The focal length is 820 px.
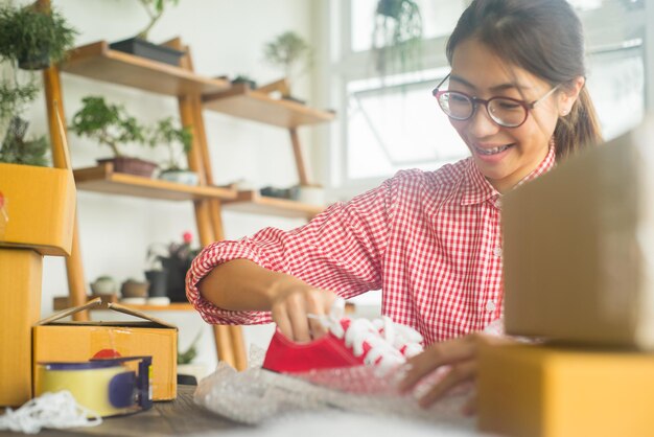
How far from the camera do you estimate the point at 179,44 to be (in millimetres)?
3373

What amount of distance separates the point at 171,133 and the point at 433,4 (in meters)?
1.56

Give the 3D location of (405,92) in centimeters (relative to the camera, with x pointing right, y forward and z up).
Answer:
(38, 400, 61)

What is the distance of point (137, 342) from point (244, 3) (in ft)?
10.4

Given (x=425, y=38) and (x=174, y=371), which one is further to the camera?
(x=425, y=38)

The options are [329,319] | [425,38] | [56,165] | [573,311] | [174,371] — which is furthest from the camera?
[425,38]

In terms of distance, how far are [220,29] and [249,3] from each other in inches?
10.3

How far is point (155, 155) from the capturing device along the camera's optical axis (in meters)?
3.49

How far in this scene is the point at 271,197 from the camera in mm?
3641

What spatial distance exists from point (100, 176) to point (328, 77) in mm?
1781

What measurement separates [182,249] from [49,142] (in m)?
0.65

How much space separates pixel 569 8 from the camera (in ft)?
4.47

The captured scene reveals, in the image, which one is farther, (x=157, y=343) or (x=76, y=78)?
(x=76, y=78)

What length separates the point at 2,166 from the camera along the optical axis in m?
1.02

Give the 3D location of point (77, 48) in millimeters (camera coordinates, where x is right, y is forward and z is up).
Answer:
(-905, 2988, 617)

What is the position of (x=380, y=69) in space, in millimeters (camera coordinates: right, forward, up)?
(253, 3871, 701)

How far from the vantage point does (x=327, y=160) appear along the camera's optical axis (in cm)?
434

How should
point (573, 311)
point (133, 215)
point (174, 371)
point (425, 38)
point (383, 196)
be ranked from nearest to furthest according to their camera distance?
point (573, 311)
point (174, 371)
point (383, 196)
point (133, 215)
point (425, 38)

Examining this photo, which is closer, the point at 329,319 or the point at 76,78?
the point at 329,319

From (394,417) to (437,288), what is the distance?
2.46ft

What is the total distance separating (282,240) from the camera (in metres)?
1.38

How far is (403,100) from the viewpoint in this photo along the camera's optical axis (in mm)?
4035

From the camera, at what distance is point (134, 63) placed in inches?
119
